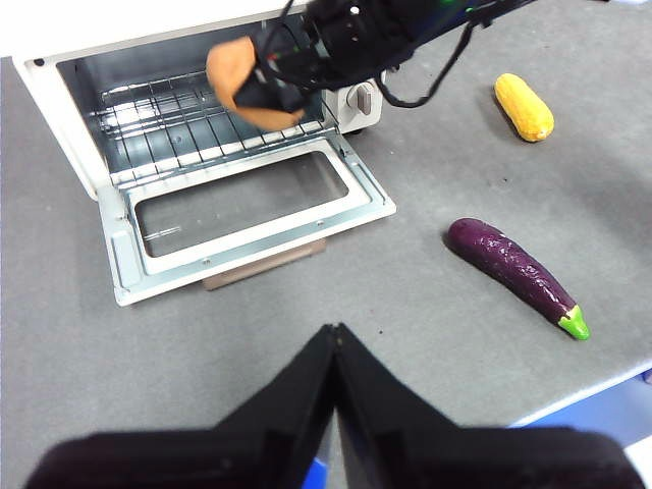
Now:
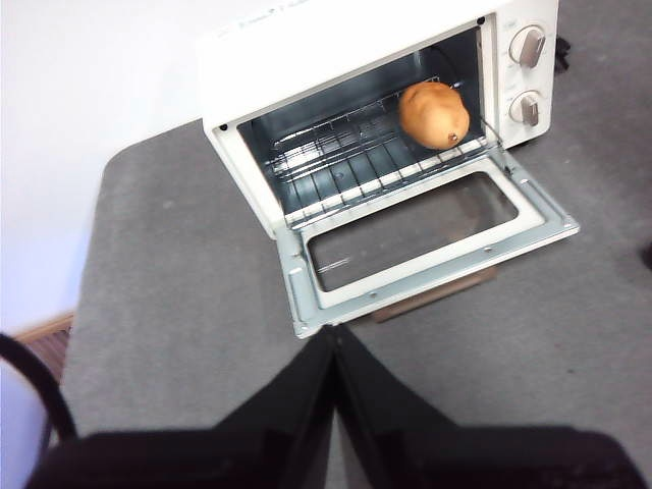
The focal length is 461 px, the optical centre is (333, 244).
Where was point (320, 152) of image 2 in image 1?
[156, 111]
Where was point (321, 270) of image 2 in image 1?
[150, 237]
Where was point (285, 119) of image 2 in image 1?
[116, 69]
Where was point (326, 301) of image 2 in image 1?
[154, 267]
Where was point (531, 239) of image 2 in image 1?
[357, 216]
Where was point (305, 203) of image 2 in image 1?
[135, 163]
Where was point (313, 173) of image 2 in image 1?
[147, 133]
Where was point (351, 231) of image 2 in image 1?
[186, 198]
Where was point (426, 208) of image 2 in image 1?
[265, 181]
